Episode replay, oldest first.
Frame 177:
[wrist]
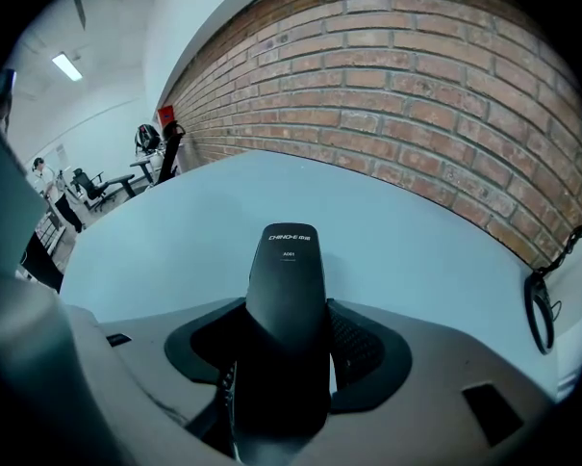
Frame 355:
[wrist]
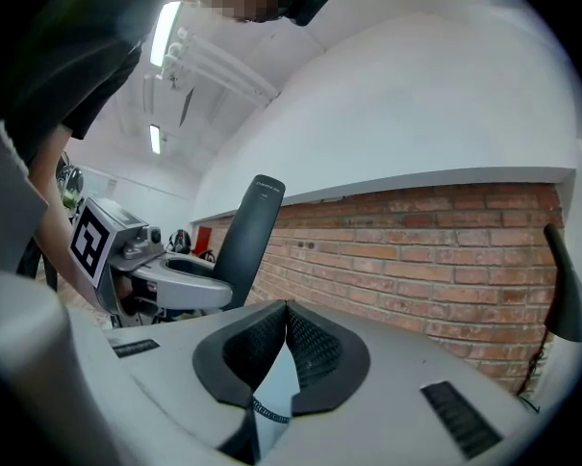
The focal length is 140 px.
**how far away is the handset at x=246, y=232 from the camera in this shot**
Approx. 15.8 cm.

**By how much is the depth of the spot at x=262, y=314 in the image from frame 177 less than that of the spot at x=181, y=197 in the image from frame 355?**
358.4 cm.

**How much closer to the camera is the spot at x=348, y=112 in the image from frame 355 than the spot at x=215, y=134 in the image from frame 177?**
28.7 cm.

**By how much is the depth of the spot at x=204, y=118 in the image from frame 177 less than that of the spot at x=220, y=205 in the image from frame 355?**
75.9 cm.

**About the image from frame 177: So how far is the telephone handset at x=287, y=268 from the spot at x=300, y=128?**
Approx. 51.3 cm.

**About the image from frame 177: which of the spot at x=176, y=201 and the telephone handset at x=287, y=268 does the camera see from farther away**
The spot at x=176, y=201.

